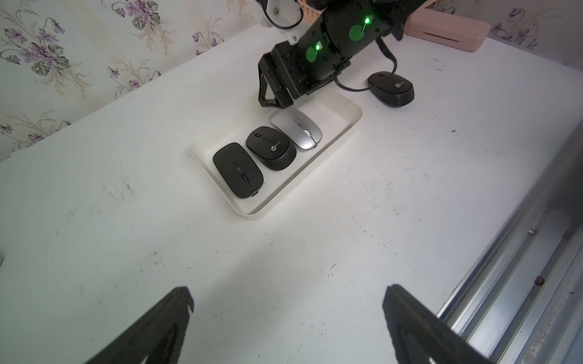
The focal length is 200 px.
I'd like the distance from the camera to the silver mouse at 296,129.

roughly 38.4 cm

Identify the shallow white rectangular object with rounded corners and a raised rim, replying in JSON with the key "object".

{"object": "tray"}

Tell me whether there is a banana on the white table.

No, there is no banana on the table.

What is the forward (approach-axis) distance from the jaw tips to the flat black mouse at 238,170?

roughly 24.7 cm

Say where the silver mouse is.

In the white tray

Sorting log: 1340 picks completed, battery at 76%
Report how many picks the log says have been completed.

1340 picks

How should I move — left/right, up/down — so the gripper aims at the loose black mouse at 391,88?

right 19.8 cm / up 5.8 cm

If the jaws kept going straight ahead, would they pass within 5 cm of the flat black mouse at 238,170?

no

